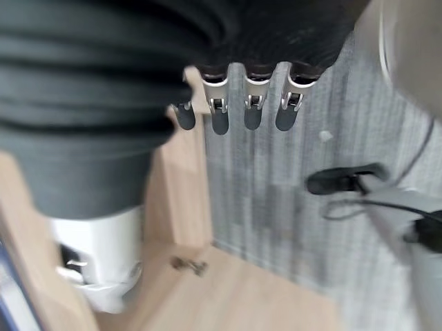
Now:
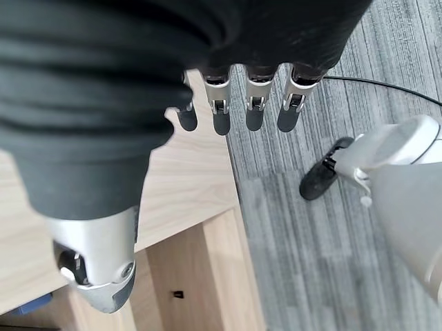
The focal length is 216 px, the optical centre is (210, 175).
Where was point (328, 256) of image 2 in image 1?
[277, 184]
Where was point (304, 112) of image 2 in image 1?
hidden
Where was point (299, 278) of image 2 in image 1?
[248, 201]
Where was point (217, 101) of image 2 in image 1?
on the gripper
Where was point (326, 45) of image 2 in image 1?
on the gripper
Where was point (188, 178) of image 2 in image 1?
hidden
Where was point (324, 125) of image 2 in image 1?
hidden
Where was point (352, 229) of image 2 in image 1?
[306, 161]
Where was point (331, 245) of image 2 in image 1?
[283, 174]
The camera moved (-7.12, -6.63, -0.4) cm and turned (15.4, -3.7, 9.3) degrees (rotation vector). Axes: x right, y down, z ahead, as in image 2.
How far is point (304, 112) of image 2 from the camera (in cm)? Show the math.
Match in image 1: hidden, so can't triangulate
Depth by eye ≈ 57.2 cm
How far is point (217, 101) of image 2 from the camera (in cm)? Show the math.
Match in image 1: it moves with the camera, so can't triangulate
Depth by eye ≈ 15.2 cm
